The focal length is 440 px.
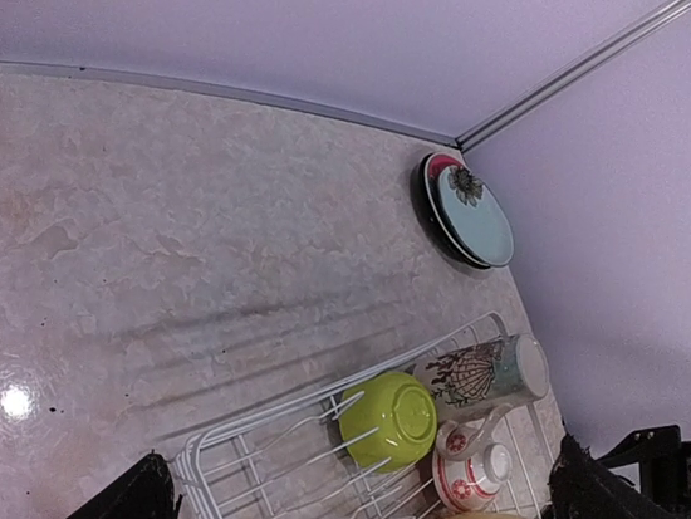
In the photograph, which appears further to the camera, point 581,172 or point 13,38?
point 581,172

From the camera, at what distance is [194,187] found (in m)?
0.445

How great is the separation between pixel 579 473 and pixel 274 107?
581 mm

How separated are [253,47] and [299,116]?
0.126 m

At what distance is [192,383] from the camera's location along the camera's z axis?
363mm

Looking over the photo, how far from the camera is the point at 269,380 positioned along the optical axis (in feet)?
1.357

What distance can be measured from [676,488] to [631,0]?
30.27 inches

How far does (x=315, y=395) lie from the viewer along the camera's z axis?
42.6 centimetres

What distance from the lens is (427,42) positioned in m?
0.609

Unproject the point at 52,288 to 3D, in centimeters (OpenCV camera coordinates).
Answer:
(-24.2, 2.4, 31.1)

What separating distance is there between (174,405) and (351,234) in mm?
317

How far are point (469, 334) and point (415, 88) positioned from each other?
42.5 cm

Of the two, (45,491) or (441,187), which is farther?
(441,187)

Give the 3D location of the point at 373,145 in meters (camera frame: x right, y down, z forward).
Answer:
(0.045, -0.183, 0.697)

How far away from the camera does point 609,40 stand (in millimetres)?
695

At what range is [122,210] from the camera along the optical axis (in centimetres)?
38.0

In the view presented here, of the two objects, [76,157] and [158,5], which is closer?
[76,157]

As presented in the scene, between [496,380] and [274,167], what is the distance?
0.354 metres

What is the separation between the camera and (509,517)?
15.10 inches

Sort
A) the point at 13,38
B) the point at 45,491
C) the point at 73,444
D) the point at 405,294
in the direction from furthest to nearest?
the point at 405,294
the point at 13,38
the point at 73,444
the point at 45,491

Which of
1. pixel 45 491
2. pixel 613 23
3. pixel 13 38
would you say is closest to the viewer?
pixel 45 491

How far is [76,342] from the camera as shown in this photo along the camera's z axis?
30.9cm

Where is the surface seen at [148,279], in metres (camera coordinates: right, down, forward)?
(-0.177, 0.018, 0.374)
